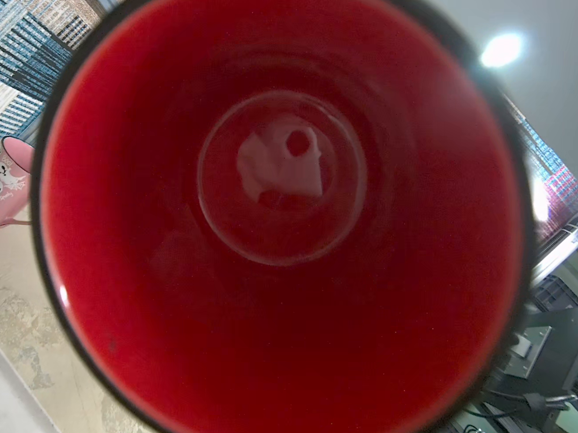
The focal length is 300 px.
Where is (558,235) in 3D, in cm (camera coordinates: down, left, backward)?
(3.5, -61.9, -83.2)

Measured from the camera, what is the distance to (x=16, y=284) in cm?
34.4

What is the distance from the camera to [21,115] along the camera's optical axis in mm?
558

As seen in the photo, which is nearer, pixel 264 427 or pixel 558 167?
pixel 264 427

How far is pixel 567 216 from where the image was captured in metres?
0.827

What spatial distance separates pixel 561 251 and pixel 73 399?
1.008 metres

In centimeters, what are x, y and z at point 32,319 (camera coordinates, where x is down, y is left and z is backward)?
(12.6, 33.0, -33.8)

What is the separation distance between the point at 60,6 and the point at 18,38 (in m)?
0.100

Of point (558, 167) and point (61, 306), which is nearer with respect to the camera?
point (61, 306)

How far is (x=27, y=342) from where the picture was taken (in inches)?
12.48

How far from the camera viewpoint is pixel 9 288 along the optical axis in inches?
13.09

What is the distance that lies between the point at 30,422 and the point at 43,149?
37.7 centimetres

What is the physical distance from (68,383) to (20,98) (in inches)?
22.15

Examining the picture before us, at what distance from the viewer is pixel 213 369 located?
0.244 feet

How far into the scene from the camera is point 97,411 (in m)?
0.351

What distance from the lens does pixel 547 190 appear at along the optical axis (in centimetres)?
81.1

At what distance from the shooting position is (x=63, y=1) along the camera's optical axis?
490 millimetres

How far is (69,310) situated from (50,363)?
1.311 ft

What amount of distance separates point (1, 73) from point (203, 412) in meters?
0.740

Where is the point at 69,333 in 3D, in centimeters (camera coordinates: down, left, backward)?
(2.2, 4.4, -5.4)
